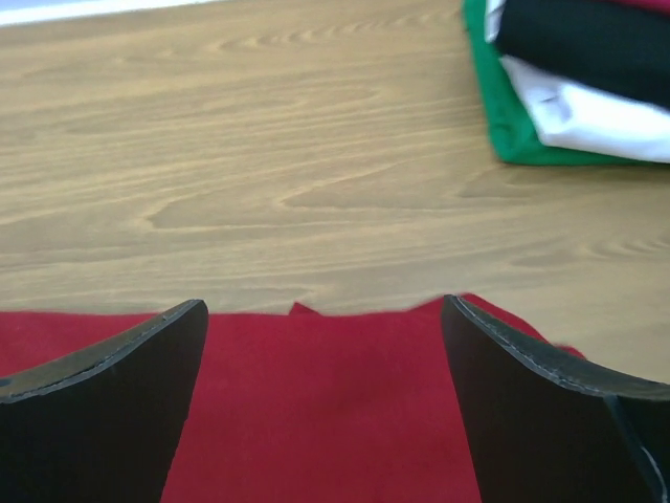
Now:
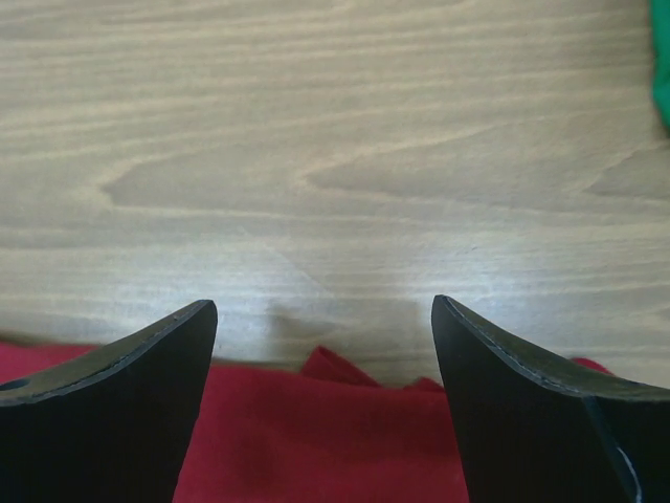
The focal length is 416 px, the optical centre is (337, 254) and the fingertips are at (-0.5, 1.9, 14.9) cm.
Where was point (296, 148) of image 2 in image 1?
[275, 185]
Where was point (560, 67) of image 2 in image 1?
[434, 128]
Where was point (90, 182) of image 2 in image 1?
[139, 216]
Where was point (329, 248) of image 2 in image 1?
[300, 242]
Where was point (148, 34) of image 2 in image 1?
[177, 125]
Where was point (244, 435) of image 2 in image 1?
[250, 360]
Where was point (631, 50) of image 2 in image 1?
[473, 117]
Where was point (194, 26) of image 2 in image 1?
[207, 119]
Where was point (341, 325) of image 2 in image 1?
[311, 289]
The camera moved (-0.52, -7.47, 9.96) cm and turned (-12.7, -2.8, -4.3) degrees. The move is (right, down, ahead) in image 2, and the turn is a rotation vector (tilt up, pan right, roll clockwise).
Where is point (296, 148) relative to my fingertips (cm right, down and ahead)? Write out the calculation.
In image 1: (275, 185)
Lens distortion: small
Corrected for the turn = (275, 185) rotated by (12.7, 2.8, 4.3) degrees = (302, 82)
Parallax in y = 82 - 148 = -66 px
Pixels from centre = 82 - 254 = -172 px
Depth = (focal length * move down - pixels from centre * move ahead) / parallax = (416 * (-7.47) - (-172) * 9.96) / (-66) = (-3107.52 - (-1713.12)) / (-66) = -1394.4 / (-66) = 21.1 cm
Right of the camera = (x - centre x) * depth / focal length = (296 - 337) * 21.1 / 416 = -2.1 cm
Down from the camera = (y - centre y) * depth / focal length = (148 - 254) * 21.1 / 416 = -5.4 cm
Offset = (right, down, depth) - fingertips = (-2.1, -5.4, 21.1) - (-0.5, 1.9, 14.9) = (-1.6, -7.3, 6.2) cm
Between the fingers? no
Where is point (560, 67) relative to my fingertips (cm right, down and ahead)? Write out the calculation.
In image 1: (434, 128)
Lens distortion: small
Corrected for the turn = (434, 128) rotated by (12.7, 2.8, 4.3) degrees = (481, 25)
Parallax in x = 481 - 560 = -79 px
Pixels from centre = 481 - 337 = 144 px
Depth = (focal length * move right - pixels from centre * move ahead) / parallax = (416 * (-0.52) - 144 * 9.96) / (-79) = (-216.32 - 1434.24) / (-79) = -1650.56 / (-79) = 20.9 cm
Right of the camera: about 11.4 cm
Down from the camera: about -9.5 cm
Offset = (right, down, depth) - fingertips = (11.4, -9.5, 20.9) - (-0.5, 1.9, 14.9) = (11.9, -11.4, 6.0) cm
Between the fingers? no
